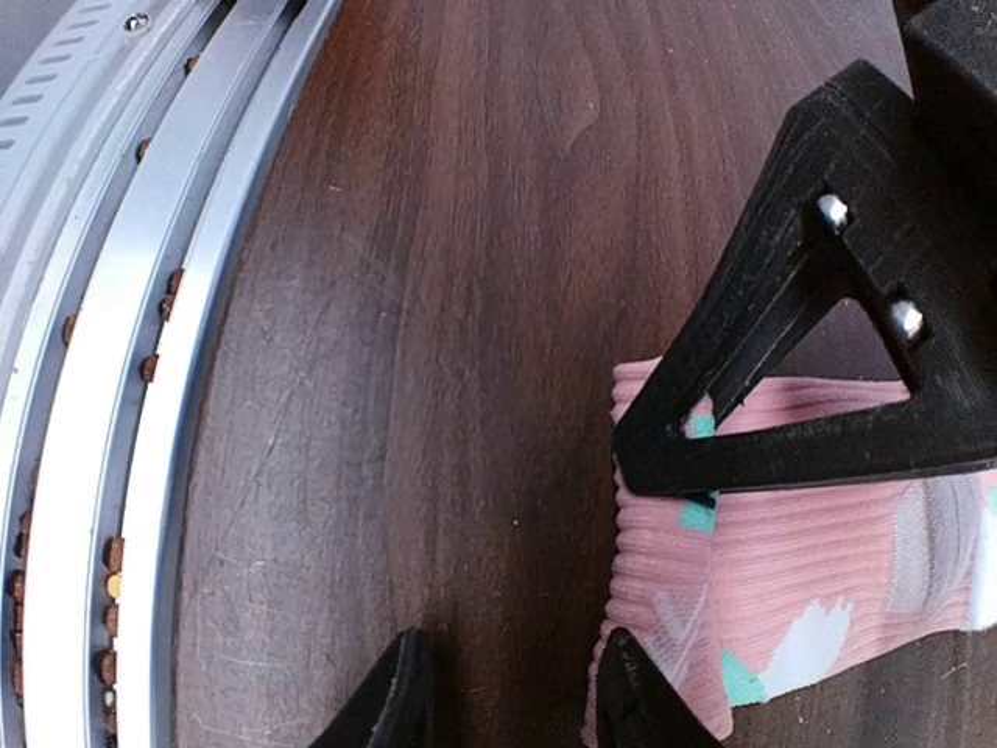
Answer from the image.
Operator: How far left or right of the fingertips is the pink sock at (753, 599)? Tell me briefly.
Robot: 0.058 meters to the right, roughly.
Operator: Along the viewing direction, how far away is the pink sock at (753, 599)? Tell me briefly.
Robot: Its depth is about 0.109 meters.
